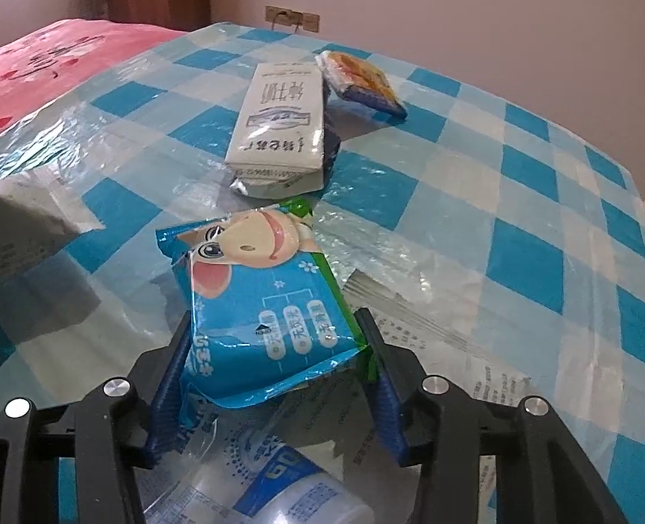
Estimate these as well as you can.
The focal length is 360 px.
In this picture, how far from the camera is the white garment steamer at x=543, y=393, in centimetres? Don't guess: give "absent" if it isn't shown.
absent
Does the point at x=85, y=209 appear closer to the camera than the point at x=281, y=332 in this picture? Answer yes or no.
No
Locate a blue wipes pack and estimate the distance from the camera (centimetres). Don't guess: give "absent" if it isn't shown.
x=262, y=309, 10.2 centimetres
